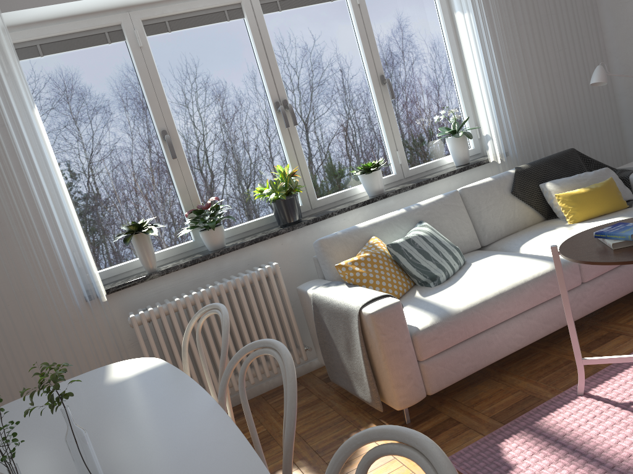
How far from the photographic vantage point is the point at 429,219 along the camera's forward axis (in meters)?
3.38

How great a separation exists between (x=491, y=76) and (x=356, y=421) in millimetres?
2584

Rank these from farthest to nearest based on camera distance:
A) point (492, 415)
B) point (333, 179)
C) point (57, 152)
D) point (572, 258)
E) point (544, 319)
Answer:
point (333, 179) → point (57, 152) → point (544, 319) → point (492, 415) → point (572, 258)

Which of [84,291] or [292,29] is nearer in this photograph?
[84,291]

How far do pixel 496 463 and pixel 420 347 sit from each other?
590mm

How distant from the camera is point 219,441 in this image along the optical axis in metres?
1.23

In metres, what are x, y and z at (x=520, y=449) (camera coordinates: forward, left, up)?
(2.13, -0.79, -0.79)

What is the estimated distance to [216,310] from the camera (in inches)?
75.6

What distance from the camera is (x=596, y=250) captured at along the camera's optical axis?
2.08m

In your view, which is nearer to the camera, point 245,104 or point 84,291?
point 84,291

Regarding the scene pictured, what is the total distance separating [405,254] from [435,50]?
1.90 metres

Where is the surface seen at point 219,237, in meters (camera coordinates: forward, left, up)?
(3.29, 0.58, 0.06)

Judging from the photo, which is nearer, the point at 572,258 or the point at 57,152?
the point at 572,258

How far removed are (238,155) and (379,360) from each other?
1730mm

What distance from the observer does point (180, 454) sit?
1.23 m

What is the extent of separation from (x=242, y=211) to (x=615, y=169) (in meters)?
2.63

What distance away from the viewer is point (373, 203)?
3.65m

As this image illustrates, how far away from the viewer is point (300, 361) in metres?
3.27

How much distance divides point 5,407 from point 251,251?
1651 mm

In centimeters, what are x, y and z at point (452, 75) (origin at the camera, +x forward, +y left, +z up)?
(414, -102, 129)

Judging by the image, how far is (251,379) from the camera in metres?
3.16

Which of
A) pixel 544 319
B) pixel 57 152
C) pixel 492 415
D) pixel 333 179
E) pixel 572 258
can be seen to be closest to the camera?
pixel 572 258

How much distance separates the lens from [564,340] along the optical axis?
2936 mm
